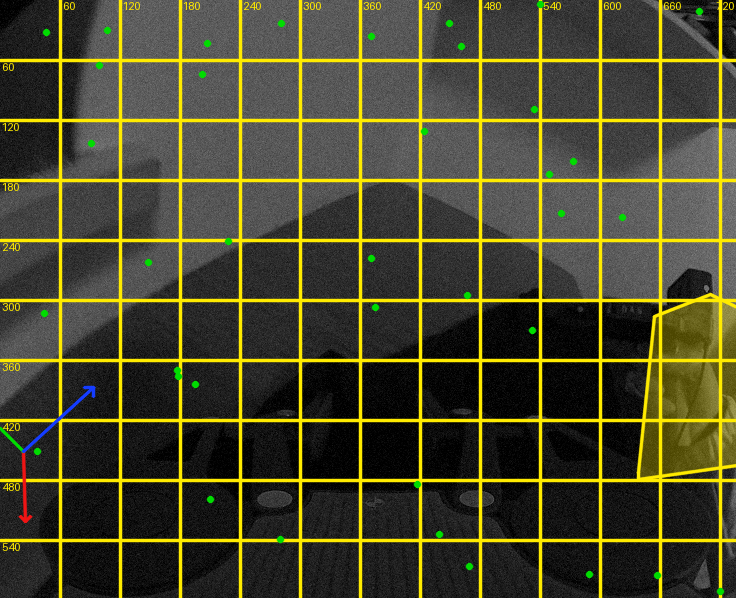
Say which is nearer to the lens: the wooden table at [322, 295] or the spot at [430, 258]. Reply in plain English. Comparing how far the wooden table at [322, 295] and the spot at [430, 258] are from the camera, the nearer is the wooden table at [322, 295].
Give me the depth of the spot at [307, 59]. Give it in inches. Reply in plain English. The distance from the camera to the spot at [307, 59] is 9.2 in.
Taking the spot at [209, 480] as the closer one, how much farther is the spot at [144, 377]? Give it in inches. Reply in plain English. With the spot at [209, 480] set to zero depth, the spot at [144, 377] sits at 3.9 in.
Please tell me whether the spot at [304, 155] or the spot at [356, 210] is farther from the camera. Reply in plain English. Between the spot at [304, 155] and the spot at [356, 210], the greater distance from the camera belongs to the spot at [356, 210].
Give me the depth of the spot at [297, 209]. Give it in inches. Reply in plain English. From where the picture was taken, the spot at [297, 209] is about 14.2 in away.
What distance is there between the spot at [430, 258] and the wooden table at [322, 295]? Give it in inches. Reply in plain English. A straight line from the spot at [430, 258] to the wooden table at [322, 295] would be 6.9 in long.
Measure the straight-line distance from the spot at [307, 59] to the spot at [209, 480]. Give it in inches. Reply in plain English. As the crow flies, the spot at [307, 59] to the spot at [209, 480] is 12.0 in.
